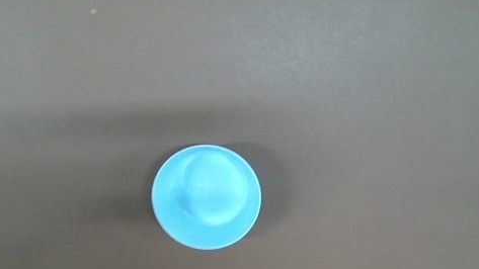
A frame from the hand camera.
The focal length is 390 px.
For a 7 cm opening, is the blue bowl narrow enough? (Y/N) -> N
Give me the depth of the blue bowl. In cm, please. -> I'd estimate 47.5 cm.
